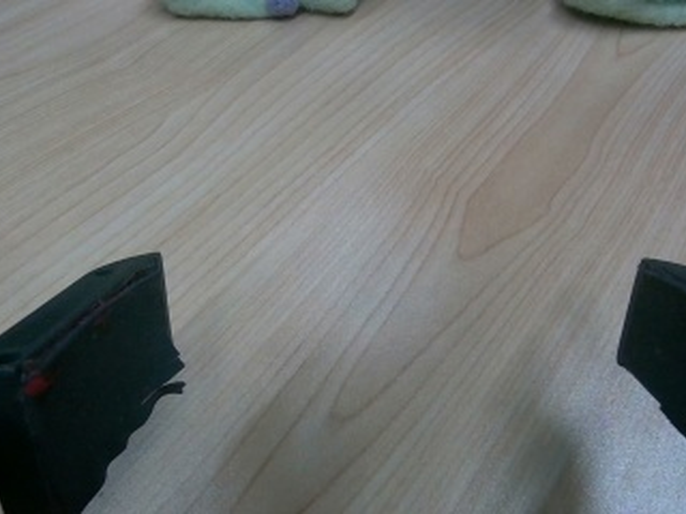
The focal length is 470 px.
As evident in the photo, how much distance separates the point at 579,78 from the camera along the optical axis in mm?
183

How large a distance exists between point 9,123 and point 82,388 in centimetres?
18.0

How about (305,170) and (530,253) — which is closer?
(530,253)

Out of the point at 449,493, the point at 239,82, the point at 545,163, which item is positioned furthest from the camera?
the point at 239,82

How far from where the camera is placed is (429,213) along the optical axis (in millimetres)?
147

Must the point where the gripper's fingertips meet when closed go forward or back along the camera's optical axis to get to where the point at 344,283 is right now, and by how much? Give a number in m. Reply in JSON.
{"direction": "forward", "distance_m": 0.020}

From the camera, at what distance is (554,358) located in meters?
0.116

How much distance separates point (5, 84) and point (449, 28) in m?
0.205

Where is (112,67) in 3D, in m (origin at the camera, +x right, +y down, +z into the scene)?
(-0.106, -0.087, 0.215)

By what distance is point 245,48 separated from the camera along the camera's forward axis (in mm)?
216

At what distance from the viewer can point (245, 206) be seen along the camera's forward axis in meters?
0.155

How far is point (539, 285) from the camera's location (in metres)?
0.128

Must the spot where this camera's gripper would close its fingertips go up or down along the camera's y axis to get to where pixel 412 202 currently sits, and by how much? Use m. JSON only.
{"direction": "up", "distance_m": 0.025}

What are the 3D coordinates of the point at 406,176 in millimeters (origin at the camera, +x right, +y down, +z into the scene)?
(22, -27, 158)

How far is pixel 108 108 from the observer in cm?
19.6

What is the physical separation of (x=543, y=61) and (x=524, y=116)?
4.0 cm

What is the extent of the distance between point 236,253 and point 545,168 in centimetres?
10.6

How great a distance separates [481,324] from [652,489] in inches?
1.97

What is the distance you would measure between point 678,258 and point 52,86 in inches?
9.87

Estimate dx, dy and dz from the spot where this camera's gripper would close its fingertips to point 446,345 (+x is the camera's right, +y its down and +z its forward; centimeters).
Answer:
(1.5, 1.5, 0.6)

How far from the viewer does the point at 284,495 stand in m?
0.101

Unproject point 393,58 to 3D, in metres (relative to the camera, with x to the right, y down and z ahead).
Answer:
(0.022, -0.086, 0.202)

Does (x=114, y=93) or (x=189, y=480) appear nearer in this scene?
(x=189, y=480)

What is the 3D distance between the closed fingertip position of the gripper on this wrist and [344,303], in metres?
0.021

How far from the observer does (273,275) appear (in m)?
0.137

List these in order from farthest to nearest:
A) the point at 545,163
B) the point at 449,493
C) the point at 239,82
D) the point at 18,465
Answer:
the point at 239,82 > the point at 545,163 > the point at 449,493 > the point at 18,465

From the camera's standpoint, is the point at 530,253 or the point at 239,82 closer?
the point at 530,253
